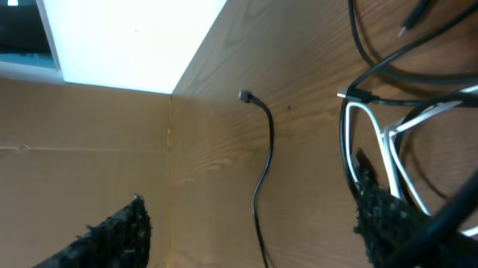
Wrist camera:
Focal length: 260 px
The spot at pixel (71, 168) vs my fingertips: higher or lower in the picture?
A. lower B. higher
B. higher
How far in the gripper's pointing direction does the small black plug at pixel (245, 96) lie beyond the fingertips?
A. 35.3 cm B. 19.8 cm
A. 35.3 cm
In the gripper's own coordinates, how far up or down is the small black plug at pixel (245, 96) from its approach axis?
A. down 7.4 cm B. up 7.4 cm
A. down 7.4 cm
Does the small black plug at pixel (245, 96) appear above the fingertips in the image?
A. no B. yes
B. yes
